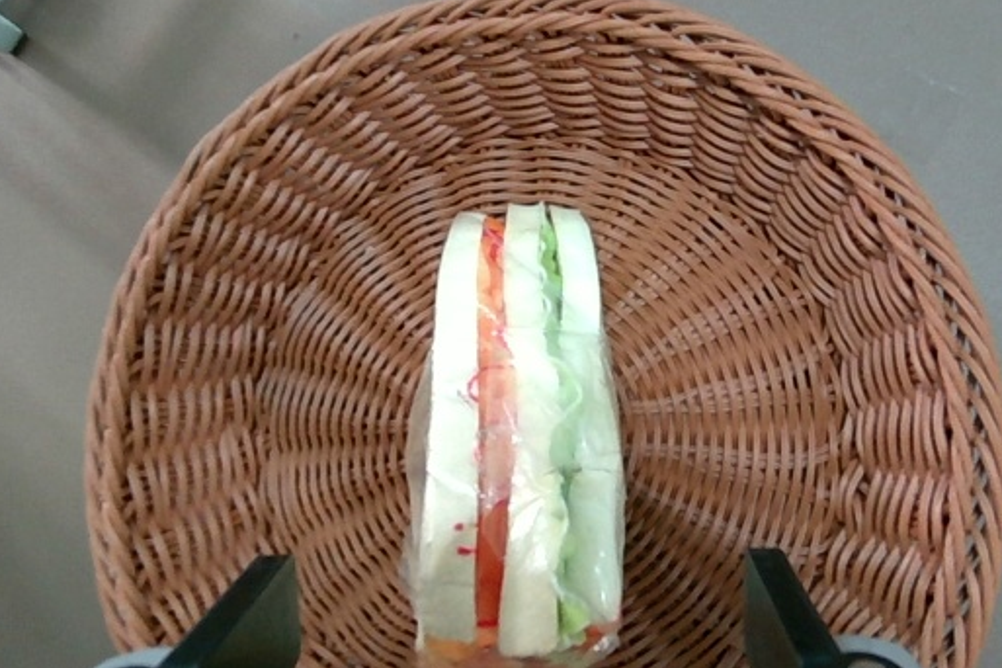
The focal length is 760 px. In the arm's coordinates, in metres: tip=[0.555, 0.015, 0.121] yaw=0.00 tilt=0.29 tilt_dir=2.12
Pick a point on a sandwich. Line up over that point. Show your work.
Sandwich: at (518, 450)
Spot straight below the gripper: (526, 516)
Gap right in the picture: about -0.005 m
Gap up in the picture: about 0.013 m
Picture right, in the arm's axes = (cos(yaw), sin(yaw)) = (cos(0.00), sin(0.00)) = (1.000, 0.000)
Picture up, in the arm's axes = (-sin(yaw), cos(yaw)) = (0.000, 1.000)
Move = gap right * picture right + gap up * picture up = -0.005 * (1.000, 0.000) + 0.013 * (0.000, 1.000) = (-0.005, 0.013) m
Target = tip + move = (0.555, 0.015) + (-0.005, 0.013) = (0.550, 0.028) m
Distance to move = sqrt((-0.005)^2 + 0.013^2) = 0.014 m
Already lined up (within 0.02 m)? 0.014 < 0.02, so yes
